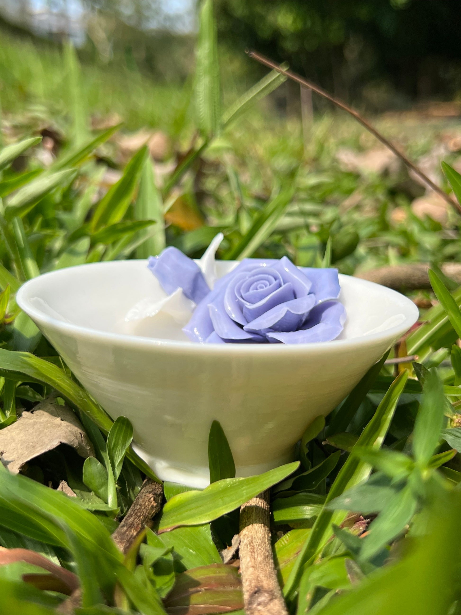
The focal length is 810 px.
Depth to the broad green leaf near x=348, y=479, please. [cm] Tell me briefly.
Depth: 17.4 centimeters.
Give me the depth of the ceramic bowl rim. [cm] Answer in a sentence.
It's about 16.0 centimeters away.
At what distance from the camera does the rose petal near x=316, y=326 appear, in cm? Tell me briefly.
Looks like 19.7 centimeters.
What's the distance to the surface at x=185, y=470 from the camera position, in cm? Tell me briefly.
About 18.9 centimeters from the camera.
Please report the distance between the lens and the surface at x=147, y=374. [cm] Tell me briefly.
Estimated at 16.8 centimeters.
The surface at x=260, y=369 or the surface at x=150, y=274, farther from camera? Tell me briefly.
Probably the surface at x=150, y=274.
